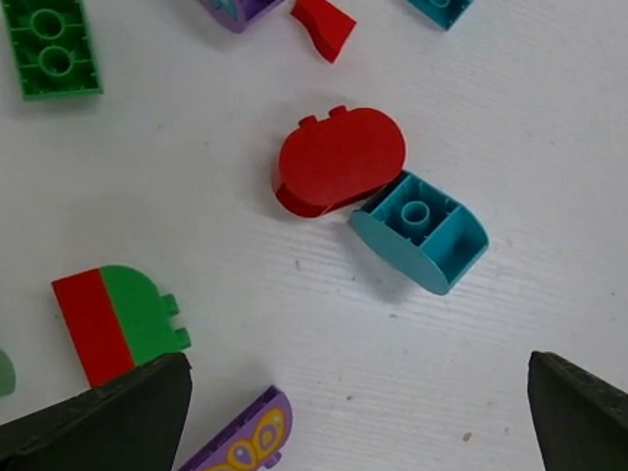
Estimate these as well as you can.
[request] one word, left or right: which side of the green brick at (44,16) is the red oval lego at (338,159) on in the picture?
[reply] Right
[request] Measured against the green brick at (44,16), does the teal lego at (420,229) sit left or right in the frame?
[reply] Right
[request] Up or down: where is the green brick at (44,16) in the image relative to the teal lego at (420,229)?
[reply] Up
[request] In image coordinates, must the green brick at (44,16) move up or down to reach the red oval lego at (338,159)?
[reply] Down
